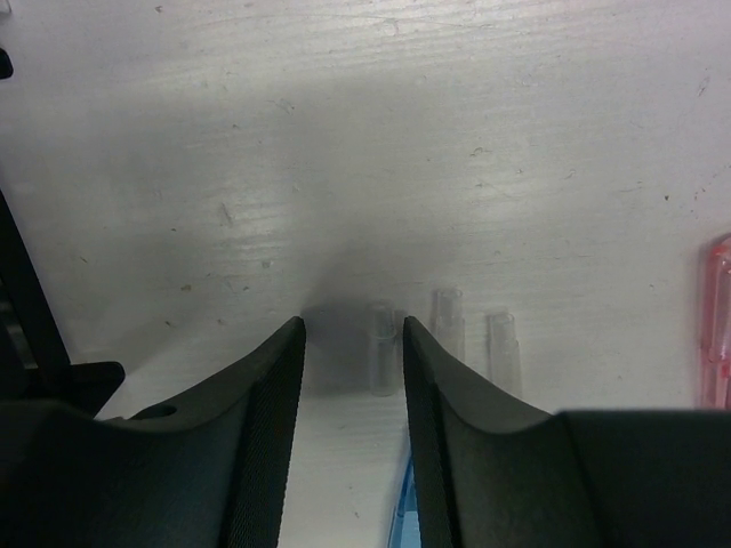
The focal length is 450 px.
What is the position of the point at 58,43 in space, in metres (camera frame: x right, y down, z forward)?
(-0.086, -0.064, 0.120)

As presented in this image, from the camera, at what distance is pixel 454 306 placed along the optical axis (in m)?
0.150

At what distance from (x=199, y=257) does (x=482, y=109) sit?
0.098 metres

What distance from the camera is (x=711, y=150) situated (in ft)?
0.432

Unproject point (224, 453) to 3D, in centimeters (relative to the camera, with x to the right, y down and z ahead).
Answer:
(-2.4, 2.9, 7.2)

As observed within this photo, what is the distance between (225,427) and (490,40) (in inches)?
4.57

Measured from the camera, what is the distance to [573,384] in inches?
6.39

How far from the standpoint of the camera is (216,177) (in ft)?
0.439

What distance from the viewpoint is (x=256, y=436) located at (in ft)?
0.290

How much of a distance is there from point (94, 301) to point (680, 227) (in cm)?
19.4

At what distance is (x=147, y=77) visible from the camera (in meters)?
0.123

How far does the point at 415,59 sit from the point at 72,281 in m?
0.129

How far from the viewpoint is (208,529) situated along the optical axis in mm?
67

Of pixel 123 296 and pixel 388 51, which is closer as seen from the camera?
pixel 388 51

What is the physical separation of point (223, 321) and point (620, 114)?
0.459ft

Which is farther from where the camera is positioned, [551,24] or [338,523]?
[338,523]

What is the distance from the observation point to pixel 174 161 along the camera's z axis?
13.2cm

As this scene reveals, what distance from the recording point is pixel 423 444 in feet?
0.323

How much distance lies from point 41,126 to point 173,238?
0.047 meters

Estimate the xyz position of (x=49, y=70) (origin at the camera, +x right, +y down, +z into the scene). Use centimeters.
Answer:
(-9.0, -5.8, 12.3)

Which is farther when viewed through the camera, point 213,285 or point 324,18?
point 213,285

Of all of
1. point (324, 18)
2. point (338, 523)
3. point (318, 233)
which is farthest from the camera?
point (338, 523)

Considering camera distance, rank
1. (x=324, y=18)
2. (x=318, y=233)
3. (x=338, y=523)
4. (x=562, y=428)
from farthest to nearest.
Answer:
(x=338, y=523), (x=318, y=233), (x=324, y=18), (x=562, y=428)
